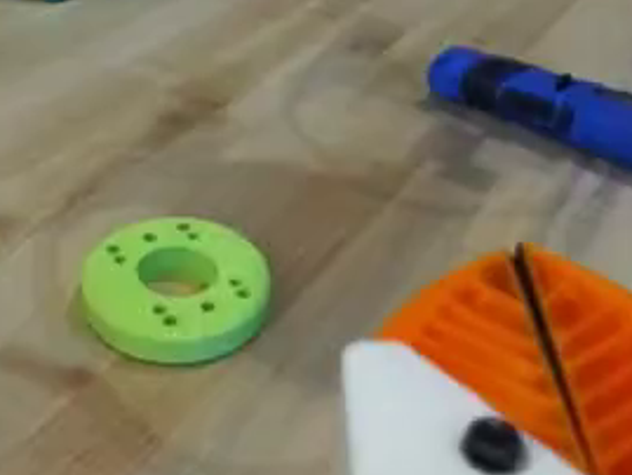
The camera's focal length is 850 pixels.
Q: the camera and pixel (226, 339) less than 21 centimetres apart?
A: No.
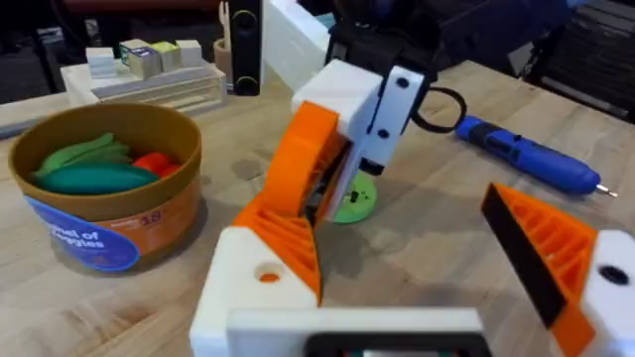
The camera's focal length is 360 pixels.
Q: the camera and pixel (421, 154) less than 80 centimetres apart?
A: Yes.
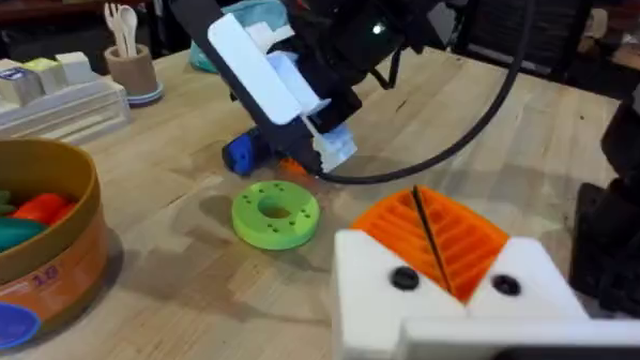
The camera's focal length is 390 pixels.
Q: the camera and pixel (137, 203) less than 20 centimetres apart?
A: No.
